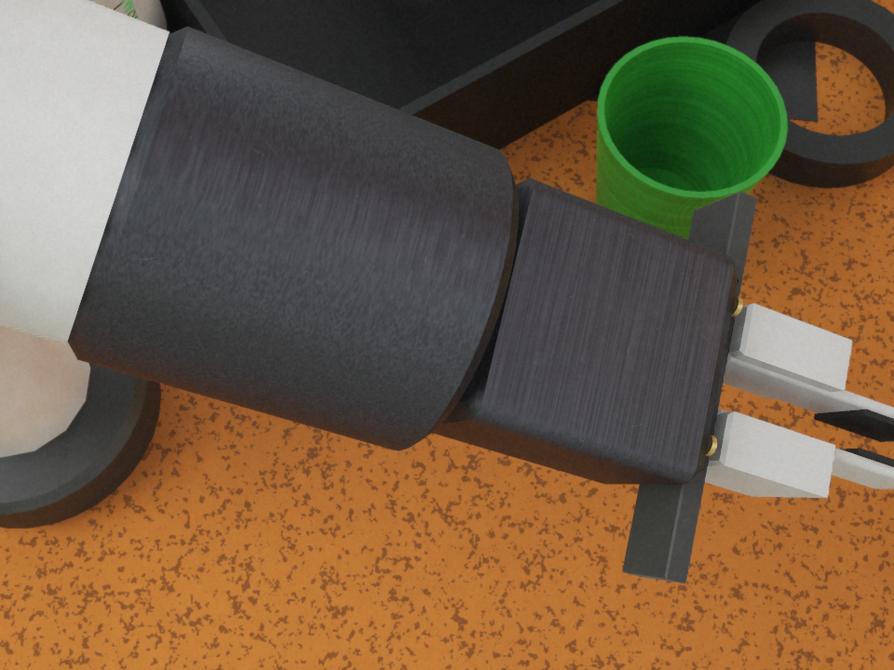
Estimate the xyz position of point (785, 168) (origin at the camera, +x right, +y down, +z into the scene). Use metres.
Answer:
(0.173, -0.085, 0.552)

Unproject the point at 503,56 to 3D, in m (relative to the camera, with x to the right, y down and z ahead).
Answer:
(0.026, -0.128, 0.496)

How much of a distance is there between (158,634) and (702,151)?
340 mm

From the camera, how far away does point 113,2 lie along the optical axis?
1.571 feet

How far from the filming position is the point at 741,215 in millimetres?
268

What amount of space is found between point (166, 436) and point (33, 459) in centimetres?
6.2

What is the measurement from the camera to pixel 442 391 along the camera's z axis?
8.52 inches

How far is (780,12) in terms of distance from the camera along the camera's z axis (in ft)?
1.873

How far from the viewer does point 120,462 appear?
1.556 ft

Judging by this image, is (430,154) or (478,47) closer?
(430,154)

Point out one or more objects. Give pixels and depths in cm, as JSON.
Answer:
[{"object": "cup", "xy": [684, 130], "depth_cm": 52.9}]

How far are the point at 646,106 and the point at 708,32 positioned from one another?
4.30 inches

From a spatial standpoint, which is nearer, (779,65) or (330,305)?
(330,305)

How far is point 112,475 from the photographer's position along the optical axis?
475 millimetres

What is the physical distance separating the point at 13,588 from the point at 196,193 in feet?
1.133

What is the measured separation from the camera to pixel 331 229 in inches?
7.94

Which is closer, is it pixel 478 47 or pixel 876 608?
pixel 876 608

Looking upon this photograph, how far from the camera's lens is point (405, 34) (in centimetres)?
58.7
